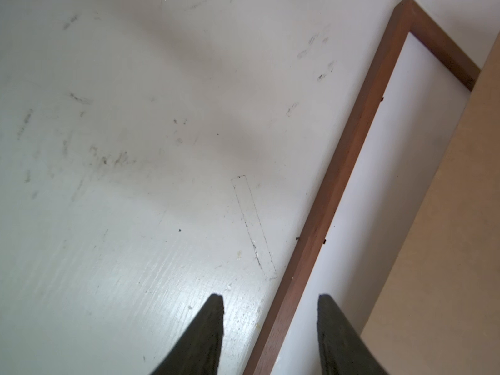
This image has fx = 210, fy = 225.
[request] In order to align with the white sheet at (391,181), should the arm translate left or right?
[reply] right
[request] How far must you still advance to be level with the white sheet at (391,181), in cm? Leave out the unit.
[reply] 13.1
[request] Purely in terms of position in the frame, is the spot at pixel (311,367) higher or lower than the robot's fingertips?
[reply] lower
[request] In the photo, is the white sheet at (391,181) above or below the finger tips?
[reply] above
